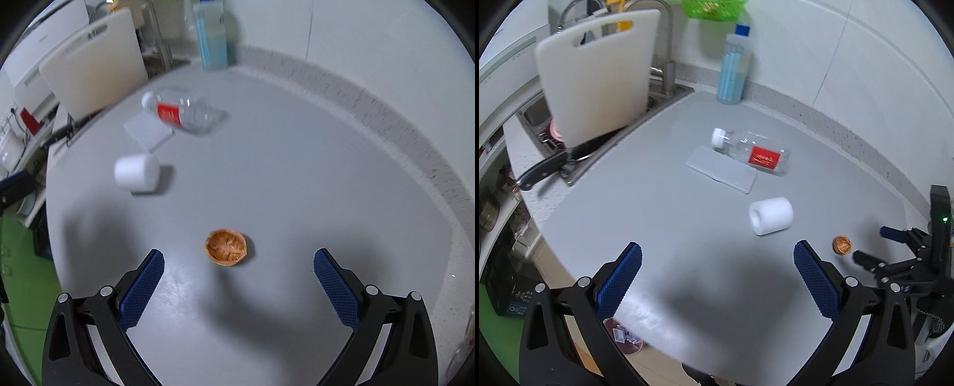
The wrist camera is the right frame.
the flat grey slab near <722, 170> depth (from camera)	286 millimeters.
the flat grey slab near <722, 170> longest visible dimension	111 millimeters.
